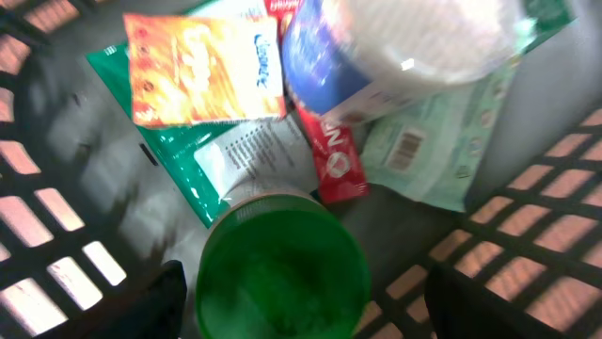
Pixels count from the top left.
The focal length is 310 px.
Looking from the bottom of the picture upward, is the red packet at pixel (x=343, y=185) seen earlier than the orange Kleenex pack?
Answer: yes
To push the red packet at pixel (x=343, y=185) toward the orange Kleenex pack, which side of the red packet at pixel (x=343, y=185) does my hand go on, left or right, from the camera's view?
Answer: right
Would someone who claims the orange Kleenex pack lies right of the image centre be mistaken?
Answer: yes
